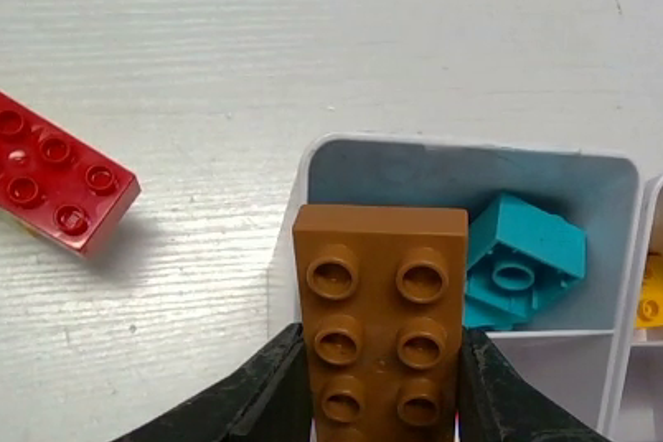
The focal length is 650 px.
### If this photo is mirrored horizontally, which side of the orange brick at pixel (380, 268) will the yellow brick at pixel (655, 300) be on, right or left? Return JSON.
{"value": "left"}

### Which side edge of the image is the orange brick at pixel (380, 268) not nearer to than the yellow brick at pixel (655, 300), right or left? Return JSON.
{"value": "right"}

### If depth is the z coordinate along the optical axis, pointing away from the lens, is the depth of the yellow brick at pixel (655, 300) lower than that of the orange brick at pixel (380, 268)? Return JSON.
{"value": "no"}

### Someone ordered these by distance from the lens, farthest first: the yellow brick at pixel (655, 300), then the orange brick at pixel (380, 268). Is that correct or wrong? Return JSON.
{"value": "correct"}

